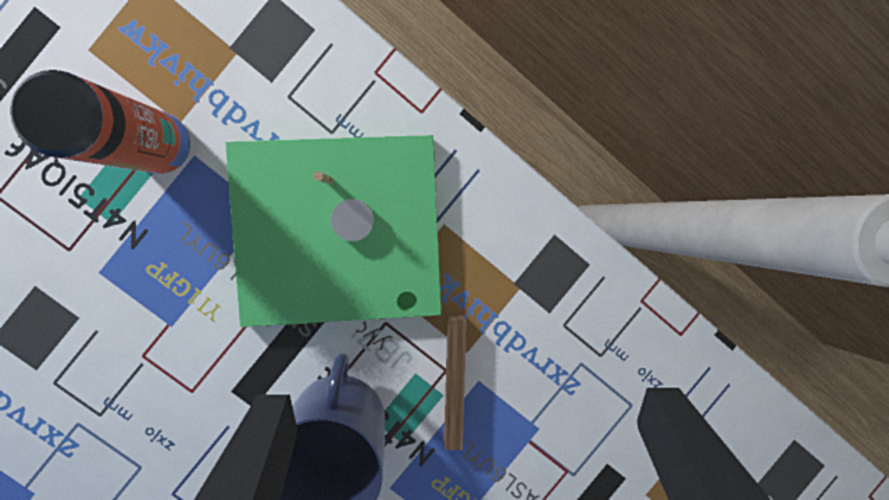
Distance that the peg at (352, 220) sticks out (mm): 13
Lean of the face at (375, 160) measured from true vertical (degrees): 90
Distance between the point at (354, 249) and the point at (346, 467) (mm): 203
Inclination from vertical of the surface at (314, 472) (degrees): 2
